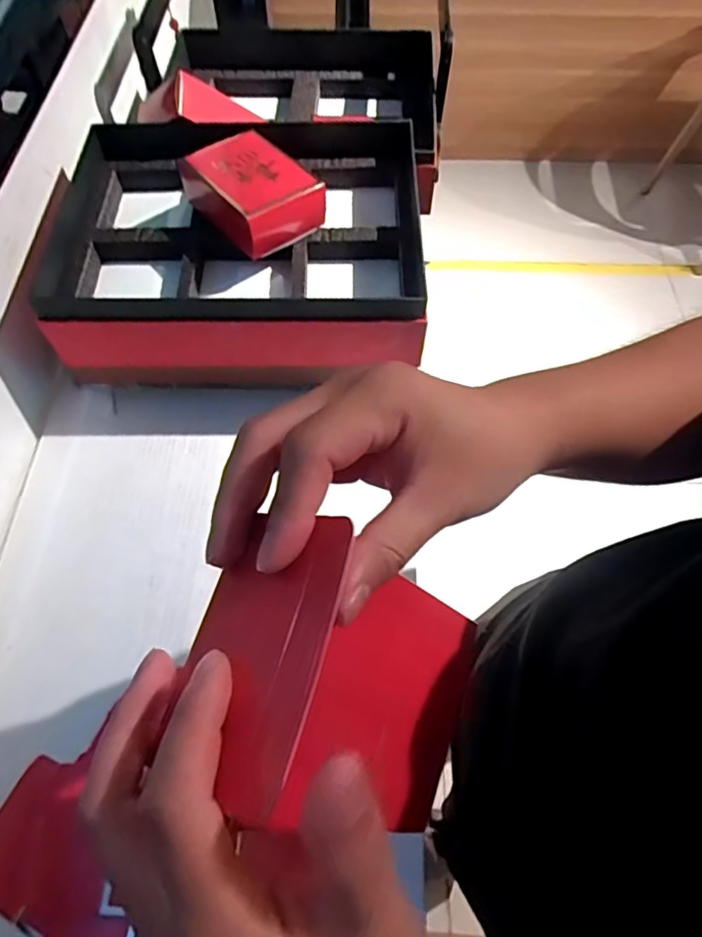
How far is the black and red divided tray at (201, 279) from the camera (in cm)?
58.8
